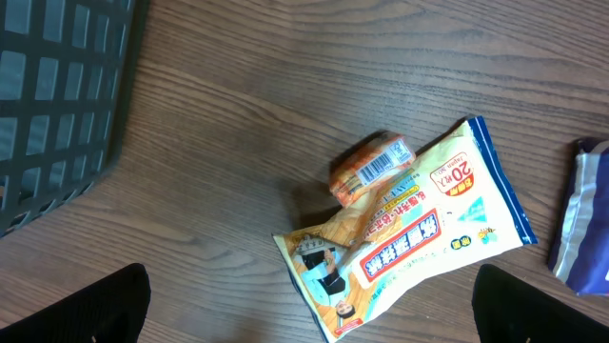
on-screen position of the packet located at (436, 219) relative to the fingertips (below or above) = Above.
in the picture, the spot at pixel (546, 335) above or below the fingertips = Below.
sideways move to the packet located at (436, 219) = 11.9 cm right.
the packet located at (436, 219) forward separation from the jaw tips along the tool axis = 16.4 cm.
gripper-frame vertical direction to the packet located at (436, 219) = Down.
